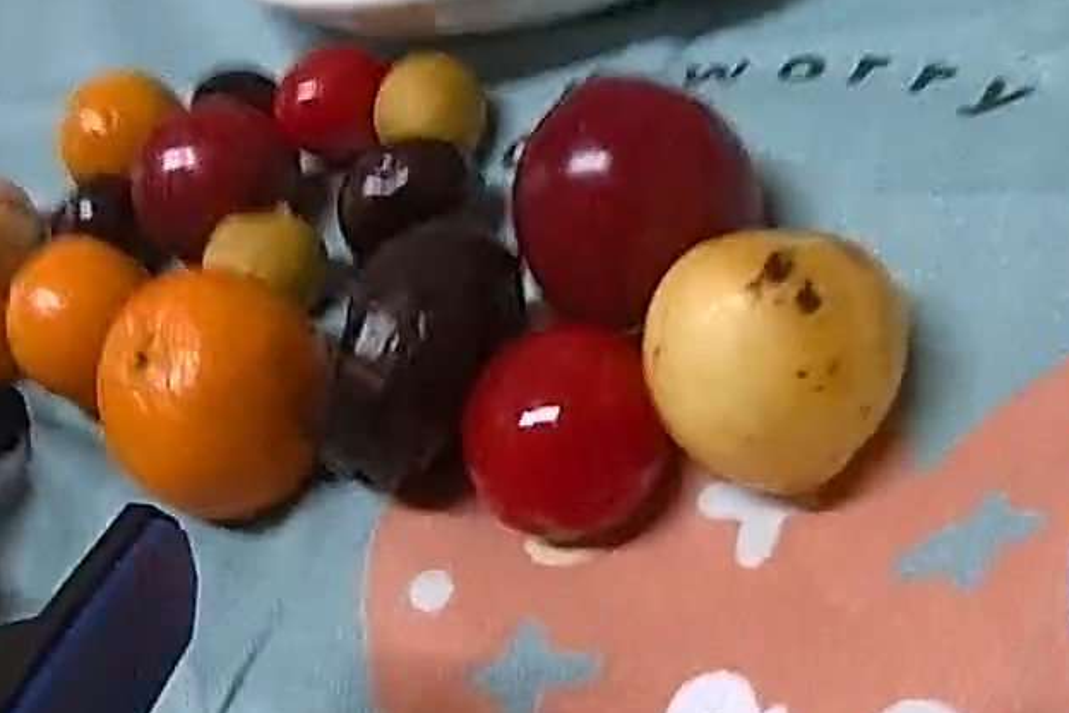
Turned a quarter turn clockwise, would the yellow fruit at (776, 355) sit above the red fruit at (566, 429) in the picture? No.
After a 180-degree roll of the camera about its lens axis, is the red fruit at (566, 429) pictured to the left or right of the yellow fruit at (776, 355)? Right.
